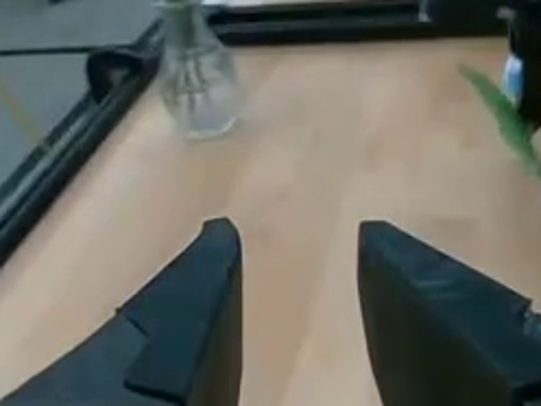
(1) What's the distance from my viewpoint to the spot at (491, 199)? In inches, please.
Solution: approx. 20.2 inches
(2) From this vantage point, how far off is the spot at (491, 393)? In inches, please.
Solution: approx. 2.5 inches
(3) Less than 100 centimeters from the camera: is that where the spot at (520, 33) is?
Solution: yep
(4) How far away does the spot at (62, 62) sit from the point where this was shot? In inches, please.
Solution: approx. 129.8 inches
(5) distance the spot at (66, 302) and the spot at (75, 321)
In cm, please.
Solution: approx. 2.4 centimeters
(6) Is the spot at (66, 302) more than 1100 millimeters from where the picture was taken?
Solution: nope
